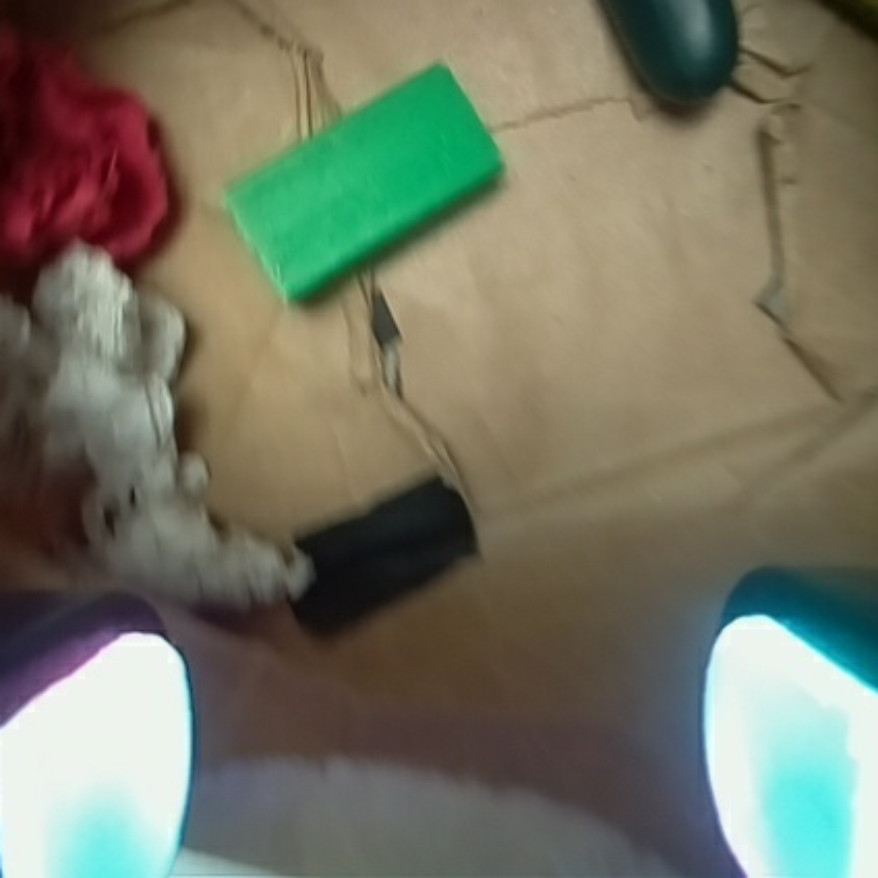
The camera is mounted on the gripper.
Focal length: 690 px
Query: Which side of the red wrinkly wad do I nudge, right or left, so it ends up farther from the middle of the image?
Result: Right.
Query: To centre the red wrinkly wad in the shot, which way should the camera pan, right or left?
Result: Left.
